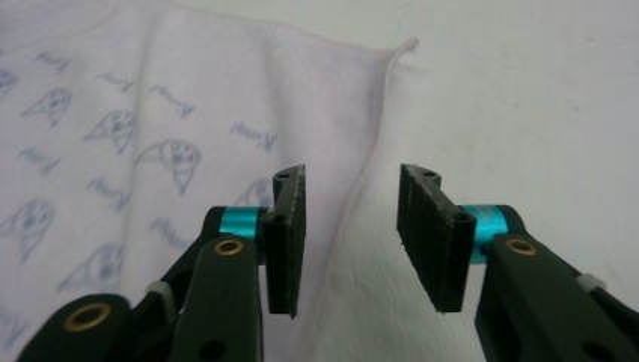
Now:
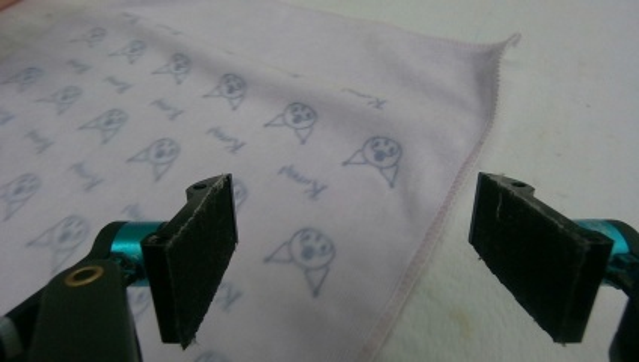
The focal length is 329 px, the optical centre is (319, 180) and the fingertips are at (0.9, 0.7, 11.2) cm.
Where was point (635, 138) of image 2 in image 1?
[564, 138]
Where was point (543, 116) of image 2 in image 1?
[469, 123]
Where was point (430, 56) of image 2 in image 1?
[330, 63]
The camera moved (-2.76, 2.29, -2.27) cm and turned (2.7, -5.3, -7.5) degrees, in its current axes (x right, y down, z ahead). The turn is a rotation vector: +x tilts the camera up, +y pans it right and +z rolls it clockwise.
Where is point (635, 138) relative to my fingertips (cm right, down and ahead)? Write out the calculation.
Same point in image 1: (564, 138)
Lens distortion: small
With the camera's turn undone = (564, 138) rotated by (-2.7, 5.3, 7.5) degrees = (617, 188)
Shift in y = 188 - 138 = 50 px
Pixels from centre = 188 - 180 = 8 px
Depth = (focal length × move down - pixels from centre × move ahead) / shift = (329 × 2.29 - 8 × (-2.27)) / 50 = (753.41 - (-18.16)) / 50 = 771.57 / 50 = 15.4 cm
Right of the camera = (x - centre x) × depth / focal length = (635 - 319) × 15.4 / 329 = 14.8 cm
Down from the camera = (y - centre y) × depth / focal length = (138 - 180) × 15.4 / 329 = -2.0 cm
Offset = (right, down, depth) - fingertips = (14.8, -2.0, 15.4) - (0.9, 0.7, 11.2) = (13.9, -2.7, 4.2) cm
Would closing now pinch that exact spot? no
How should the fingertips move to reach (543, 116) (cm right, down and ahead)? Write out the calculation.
Same point in image 1: (469, 123)
Lens distortion: small
With the camera's turn undone = (469, 123) rotated by (-2.7, 5.3, 7.5) degrees = (512, 159)
Shift in y = 159 - 116 = 43 px
Pixels from centre = 159 - 180 = -21 px
Depth = (focal length × move down - pixels from centre × move ahead) / shift = (329 × 2.29 - (-21) × (-2.27)) / 43 = (753.41 - 47.67) / 43 = 705.74 / 43 = 16.4 cm
Right of the camera = (x - centre x) × depth / focal length = (543 - 319) × 16.4 / 329 = 11.2 cm
Down from the camera = (y - centre y) × depth / focal length = (116 - 180) × 16.4 / 329 = -3.2 cm
Offset = (right, down, depth) - fingertips = (11.2, -3.2, 16.4) - (0.9, 0.7, 11.2) = (10.3, -3.9, 5.2) cm
Would closing now pinch that exact spot? no
